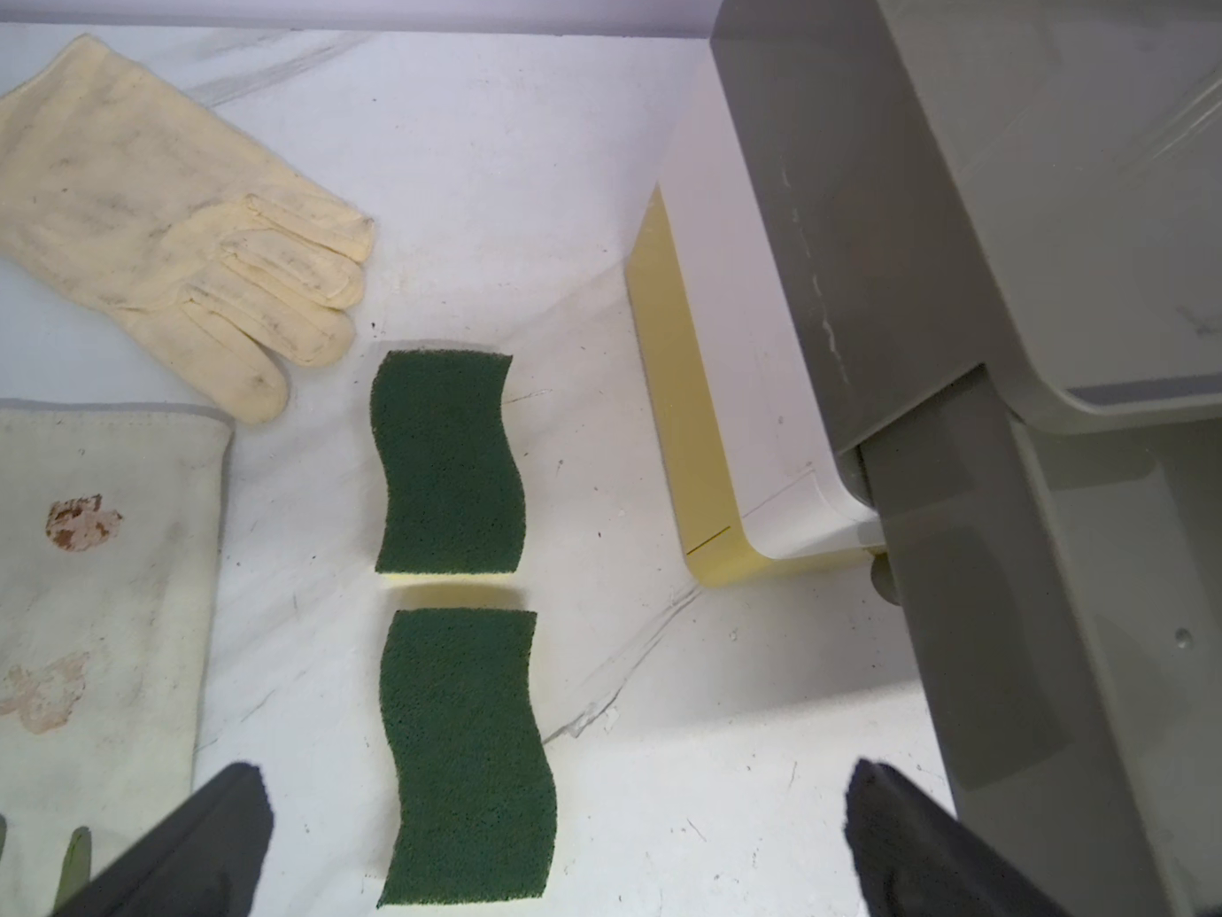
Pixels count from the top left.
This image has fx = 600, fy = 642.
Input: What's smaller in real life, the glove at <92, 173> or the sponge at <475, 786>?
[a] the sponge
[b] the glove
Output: a
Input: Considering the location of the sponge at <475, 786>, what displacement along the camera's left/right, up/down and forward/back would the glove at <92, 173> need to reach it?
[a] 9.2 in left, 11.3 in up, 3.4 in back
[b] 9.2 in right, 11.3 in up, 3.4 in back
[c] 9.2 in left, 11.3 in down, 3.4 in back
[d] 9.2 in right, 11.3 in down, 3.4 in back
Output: d
